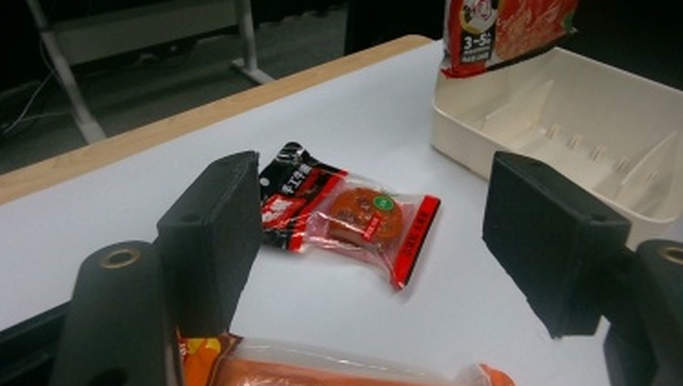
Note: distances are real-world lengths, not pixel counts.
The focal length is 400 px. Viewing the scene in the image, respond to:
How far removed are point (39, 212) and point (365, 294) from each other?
28.4 cm

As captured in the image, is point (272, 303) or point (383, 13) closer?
point (272, 303)

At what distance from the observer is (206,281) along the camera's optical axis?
0.075 m

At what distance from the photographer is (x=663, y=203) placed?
0.359m

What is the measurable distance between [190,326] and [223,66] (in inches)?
86.87

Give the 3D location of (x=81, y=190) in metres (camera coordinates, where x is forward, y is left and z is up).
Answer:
(0.360, 0.235, 0.002)

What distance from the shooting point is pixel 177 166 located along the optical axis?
1.276 ft

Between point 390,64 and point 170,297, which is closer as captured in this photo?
point 170,297

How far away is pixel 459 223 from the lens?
0.342 metres

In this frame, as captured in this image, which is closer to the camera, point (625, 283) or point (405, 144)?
point (625, 283)

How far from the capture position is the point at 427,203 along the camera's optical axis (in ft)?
1.134

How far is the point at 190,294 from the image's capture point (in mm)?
76

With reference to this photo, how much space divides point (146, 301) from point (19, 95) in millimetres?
2177

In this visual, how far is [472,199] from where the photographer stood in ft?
1.200

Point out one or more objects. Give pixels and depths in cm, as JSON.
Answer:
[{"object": "tray", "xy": [601, 117], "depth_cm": 39.5}]

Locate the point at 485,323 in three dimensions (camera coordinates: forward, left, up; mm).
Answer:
(271, -100, -91)

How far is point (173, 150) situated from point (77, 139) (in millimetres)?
1443

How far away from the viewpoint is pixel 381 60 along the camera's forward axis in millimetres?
594
